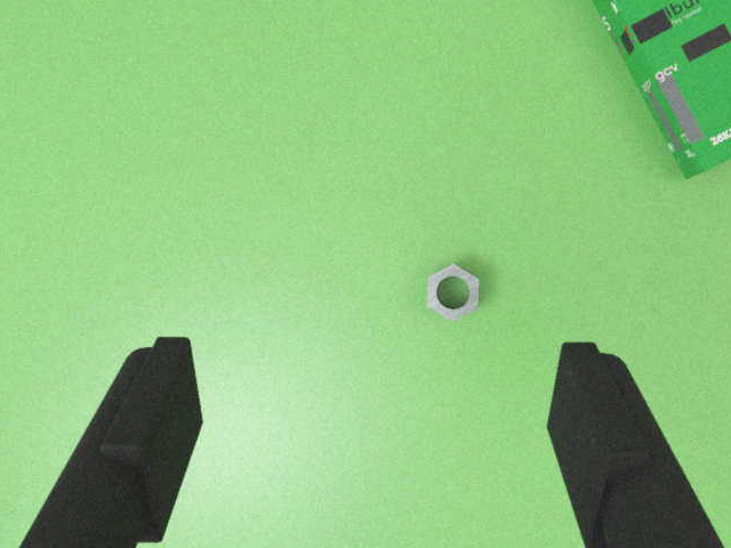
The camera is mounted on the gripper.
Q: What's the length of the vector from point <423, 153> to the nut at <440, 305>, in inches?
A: ~2.4 in.
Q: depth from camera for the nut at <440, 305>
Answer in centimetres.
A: ~24.7 cm.
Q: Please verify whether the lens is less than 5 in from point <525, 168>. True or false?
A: False.
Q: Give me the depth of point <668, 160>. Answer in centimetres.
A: ~24.0 cm.
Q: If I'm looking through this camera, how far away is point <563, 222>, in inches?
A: ~9.7 in.
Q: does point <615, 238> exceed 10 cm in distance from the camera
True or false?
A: True.
